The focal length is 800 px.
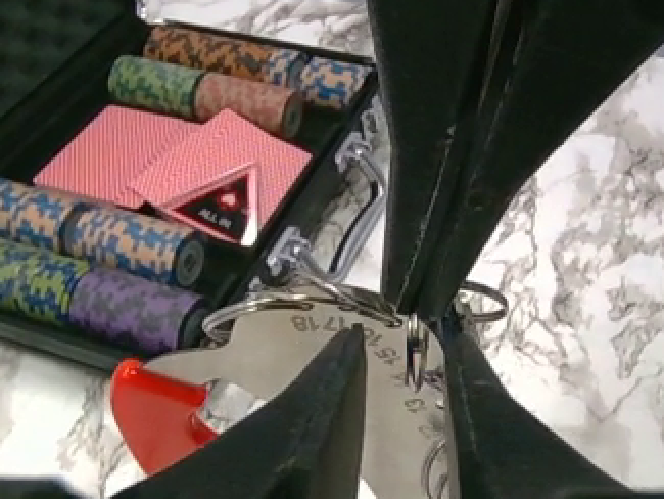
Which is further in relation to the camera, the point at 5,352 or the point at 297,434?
the point at 5,352

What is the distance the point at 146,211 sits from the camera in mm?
530

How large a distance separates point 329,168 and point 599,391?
0.218 m

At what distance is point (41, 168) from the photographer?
556 millimetres

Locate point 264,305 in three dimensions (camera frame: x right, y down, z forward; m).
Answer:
(-0.013, 0.011, 0.161)

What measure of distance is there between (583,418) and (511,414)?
1.108ft

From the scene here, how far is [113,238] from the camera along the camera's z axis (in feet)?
1.559

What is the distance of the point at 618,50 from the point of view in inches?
3.30

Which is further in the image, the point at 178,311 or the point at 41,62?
the point at 41,62

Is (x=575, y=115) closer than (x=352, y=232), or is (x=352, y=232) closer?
(x=575, y=115)

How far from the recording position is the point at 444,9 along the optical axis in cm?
8.6

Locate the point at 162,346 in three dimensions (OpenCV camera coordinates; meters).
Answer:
(-0.086, 0.050, 0.429)

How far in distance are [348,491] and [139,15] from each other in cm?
60.8

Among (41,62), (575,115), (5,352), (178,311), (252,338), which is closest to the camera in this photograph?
(575,115)

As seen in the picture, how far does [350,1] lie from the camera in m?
0.731

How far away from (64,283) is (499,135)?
38.9 centimetres

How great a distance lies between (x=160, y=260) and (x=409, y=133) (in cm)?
37.5

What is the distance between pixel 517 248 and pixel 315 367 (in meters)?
0.394

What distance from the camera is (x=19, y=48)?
23.17 inches

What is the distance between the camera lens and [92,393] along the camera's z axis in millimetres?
456

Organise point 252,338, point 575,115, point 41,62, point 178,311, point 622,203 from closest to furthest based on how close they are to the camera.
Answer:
point 575,115 < point 252,338 < point 178,311 < point 622,203 < point 41,62

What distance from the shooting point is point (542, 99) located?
0.305 feet

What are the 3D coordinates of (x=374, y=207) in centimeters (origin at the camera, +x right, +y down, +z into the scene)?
(2.9, -2.8, 53.1)
